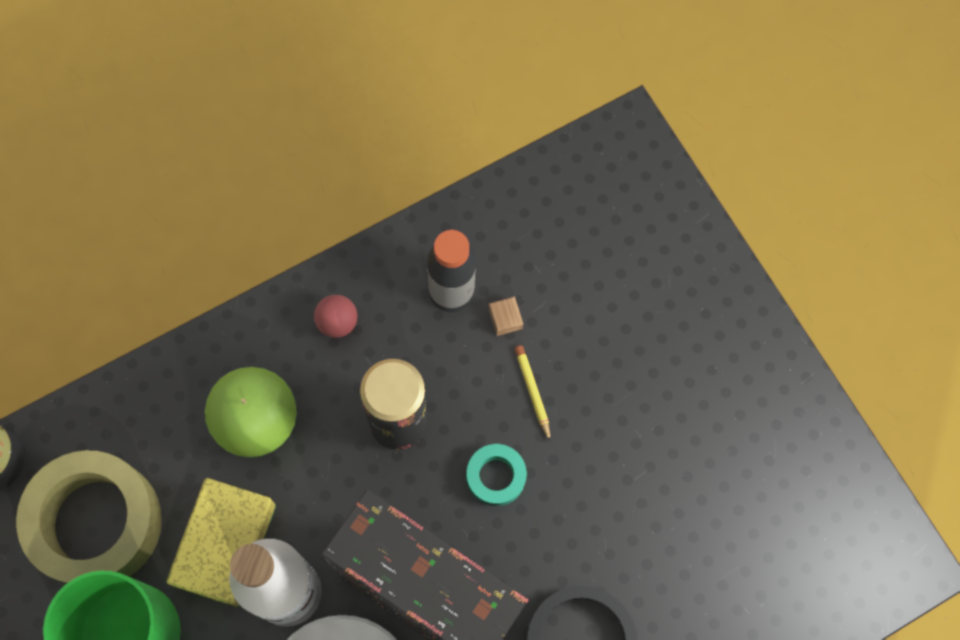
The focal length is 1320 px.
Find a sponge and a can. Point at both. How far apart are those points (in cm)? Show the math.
Sponge: pixel (218, 538), depth ≈ 115.3 cm
Can: pixel (394, 403), depth ≈ 109.2 cm
Gap in the image plane ≈ 19.9 cm
Depth gap = 115.3 - 109.2 = 6.1 cm
Straight-line distance = sqrt(gap in the image plane^2 + depth gap^2) = sqrt(19.9^2 + 6.1^2) = 20.8 cm
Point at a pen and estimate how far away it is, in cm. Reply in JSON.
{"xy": [532, 389], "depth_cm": 122.7}
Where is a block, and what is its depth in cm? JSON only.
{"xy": [505, 316], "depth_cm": 123.6}
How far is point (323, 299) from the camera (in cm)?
122.4
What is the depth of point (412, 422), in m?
1.123
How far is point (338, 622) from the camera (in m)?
1.147
